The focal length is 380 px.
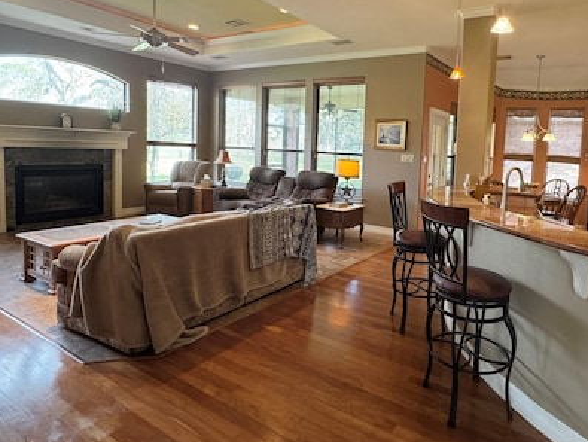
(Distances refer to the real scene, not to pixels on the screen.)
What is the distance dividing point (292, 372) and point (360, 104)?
4896 millimetres

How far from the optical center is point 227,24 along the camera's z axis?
5.73 m

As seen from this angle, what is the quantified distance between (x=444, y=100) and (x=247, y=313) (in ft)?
16.1

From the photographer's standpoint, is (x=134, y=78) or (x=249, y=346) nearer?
(x=249, y=346)

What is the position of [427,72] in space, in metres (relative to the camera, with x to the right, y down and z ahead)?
(2.12, -2.35, 5.41)

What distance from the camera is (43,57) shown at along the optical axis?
20.2ft

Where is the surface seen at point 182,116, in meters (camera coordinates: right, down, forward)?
(-2.23, -2.23, 8.12)

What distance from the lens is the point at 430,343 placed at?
87.3 inches

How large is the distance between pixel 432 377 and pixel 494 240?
956 millimetres

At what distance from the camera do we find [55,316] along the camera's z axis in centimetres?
340

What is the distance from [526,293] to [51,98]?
7047 mm

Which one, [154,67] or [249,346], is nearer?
[249,346]

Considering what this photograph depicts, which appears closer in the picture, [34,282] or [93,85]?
[34,282]

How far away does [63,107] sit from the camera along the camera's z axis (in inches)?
255

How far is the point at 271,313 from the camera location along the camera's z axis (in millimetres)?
3389

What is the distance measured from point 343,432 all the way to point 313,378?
462 mm

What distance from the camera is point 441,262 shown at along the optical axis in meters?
2.20

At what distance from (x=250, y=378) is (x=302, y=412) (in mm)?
440

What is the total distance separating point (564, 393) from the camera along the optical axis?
1786 millimetres

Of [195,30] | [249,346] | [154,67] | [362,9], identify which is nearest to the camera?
[249,346]

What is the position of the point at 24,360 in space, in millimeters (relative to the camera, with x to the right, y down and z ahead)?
(-1625, 831, 2809)

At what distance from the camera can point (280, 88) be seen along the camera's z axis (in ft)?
24.0

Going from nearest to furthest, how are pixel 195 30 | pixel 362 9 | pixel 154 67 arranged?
pixel 362 9
pixel 195 30
pixel 154 67
